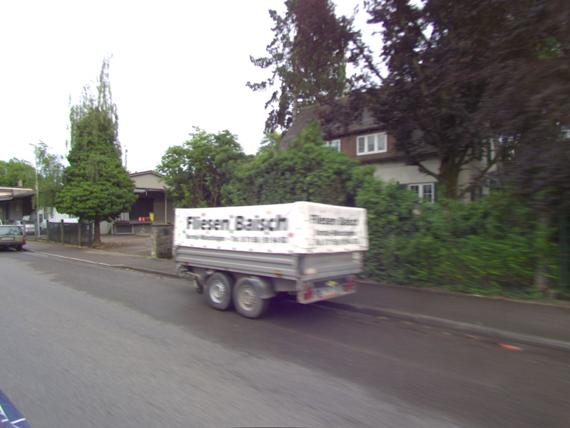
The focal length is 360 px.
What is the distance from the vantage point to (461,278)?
7438mm

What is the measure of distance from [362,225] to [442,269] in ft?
8.15

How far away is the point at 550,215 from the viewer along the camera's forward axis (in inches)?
275

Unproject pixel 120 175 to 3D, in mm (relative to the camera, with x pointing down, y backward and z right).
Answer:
(-2196, -20589, -9679)

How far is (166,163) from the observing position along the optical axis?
52.2 feet

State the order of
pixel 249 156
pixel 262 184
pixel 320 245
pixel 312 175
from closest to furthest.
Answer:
pixel 320 245
pixel 312 175
pixel 262 184
pixel 249 156

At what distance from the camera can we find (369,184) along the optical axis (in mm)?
8516

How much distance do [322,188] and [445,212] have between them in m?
2.95

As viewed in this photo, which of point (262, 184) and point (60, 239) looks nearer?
point (262, 184)

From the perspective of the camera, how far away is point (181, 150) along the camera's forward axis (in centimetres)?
1472

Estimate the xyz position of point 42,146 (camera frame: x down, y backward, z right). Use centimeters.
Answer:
(-358, -1874, -1313)

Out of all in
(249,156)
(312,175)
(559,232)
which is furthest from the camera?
(249,156)

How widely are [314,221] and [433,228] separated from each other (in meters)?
4.70

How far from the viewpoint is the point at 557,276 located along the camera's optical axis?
20.9 feet

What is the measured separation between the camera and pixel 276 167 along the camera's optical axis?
9840 millimetres

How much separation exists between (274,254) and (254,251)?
0.43 meters

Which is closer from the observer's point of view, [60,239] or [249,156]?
[249,156]

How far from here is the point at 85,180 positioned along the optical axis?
19.5m

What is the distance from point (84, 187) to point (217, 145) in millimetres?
8785

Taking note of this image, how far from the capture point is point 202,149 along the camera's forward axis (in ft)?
48.2

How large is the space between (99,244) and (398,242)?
1852 centimetres

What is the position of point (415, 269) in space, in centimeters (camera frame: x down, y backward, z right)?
(116, -784, 284)

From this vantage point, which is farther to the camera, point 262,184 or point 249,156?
point 249,156
